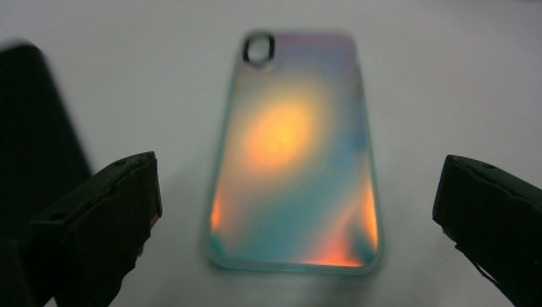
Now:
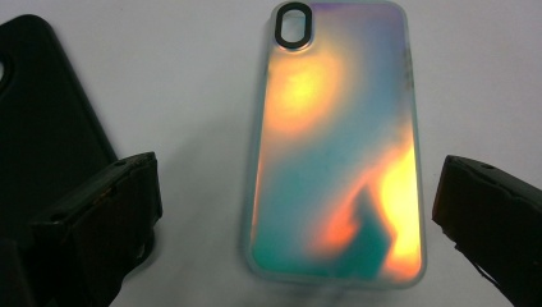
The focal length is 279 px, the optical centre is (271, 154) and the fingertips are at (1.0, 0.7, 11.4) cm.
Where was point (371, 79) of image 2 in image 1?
[326, 95]
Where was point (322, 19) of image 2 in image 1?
[284, 47]
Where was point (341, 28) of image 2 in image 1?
[300, 54]
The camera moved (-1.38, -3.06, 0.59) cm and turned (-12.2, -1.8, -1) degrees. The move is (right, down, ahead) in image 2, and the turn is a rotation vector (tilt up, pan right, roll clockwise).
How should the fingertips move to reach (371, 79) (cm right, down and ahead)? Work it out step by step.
In image 1: (326, 95)
Lens distortion: small
Without the rotation = (326, 95) rotated by (12.2, 1.8, 1) degrees = (341, 29)
Parallax in y = 29 - 79 = -50 px
Pixels from centre = 29 - 154 = -125 px
Depth = (focal length · move down - pixels from centre · move ahead) / parallax = (279 · (-3.06) - (-125) · 0.59) / (-50) = (-853.74 - (-73.75)) / (-50) = -779.99 / (-50) = 15.6 cm
Right of the camera = (x - centre x) · depth / focal length = (371 - 271) · 15.6 / 279 = 5.6 cm
Down from the camera = (y - centre y) · depth / focal length = (79 - 154) · 15.6 / 279 = -4.2 cm
From the fingertips = (right, down, depth) - fingertips = (5.6, -4.2, 15.6) - (1.0, 0.7, 11.4) = (4.6, -4.9, 4.2) cm
Would closing now pinch that exact spot? no
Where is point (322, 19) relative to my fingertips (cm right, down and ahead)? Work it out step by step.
In image 1: (284, 47)
Lens distortion: small
Without the rotation = (284, 47) rotated by (12.2, 1.8, 1) degrees = (297, -28)
Parallax in y = -28 - 19 = -47 px
Pixels from centre = -28 - 154 = -182 px
Depth = (focal length · move down - pixels from centre · move ahead) / parallax = (279 · (-3.06) - (-182) · 0.59) / (-47) = (-853.74 - (-107.38)) / (-47) = -746.36 / (-47) = 15.9 cm
Right of the camera = (x - centre x) · depth / focal length = (322 - 271) · 15.9 / 279 = 2.9 cm
Down from the camera = (y - centre y) · depth / focal length = (19 - 154) · 15.9 / 279 = -7.7 cm
From the fingertips = (right, down, depth) - fingertips = (2.9, -7.7, 15.9) - (1.0, 0.7, 11.4) = (1.9, -8.4, 4.5) cm
Would closing now pinch that exact spot? no
